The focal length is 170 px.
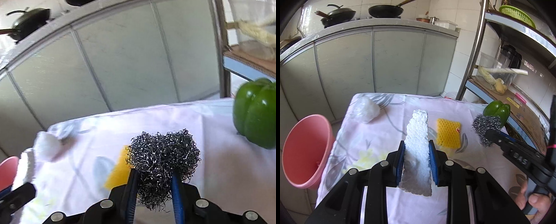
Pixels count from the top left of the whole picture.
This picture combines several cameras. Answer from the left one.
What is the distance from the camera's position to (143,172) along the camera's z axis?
115 mm

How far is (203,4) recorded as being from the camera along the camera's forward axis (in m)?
0.73

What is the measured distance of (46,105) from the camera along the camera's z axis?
2.544ft

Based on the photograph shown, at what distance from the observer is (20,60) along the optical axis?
2.053ft

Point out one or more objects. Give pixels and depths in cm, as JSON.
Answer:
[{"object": "green bell pepper", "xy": [262, 112], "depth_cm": 14.5}, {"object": "steel wool scrubber", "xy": [164, 157], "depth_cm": 11.4}]

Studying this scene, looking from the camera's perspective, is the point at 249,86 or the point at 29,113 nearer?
the point at 249,86

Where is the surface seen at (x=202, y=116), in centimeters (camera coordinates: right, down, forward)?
(10.2, 0.5, 24.7)

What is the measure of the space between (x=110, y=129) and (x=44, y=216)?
0.20 m

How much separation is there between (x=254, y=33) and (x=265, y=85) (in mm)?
293

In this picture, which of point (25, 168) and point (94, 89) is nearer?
point (25, 168)

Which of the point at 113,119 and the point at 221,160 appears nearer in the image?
the point at 221,160

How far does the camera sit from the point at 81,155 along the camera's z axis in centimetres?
28.4

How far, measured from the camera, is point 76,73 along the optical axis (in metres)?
0.75

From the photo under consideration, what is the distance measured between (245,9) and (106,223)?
0.46 metres

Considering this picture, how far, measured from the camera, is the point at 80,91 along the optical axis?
2.630 ft

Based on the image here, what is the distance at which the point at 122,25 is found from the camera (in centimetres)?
70.4

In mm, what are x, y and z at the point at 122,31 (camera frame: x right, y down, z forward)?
(-81, -384, 719)

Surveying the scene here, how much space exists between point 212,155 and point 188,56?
793mm
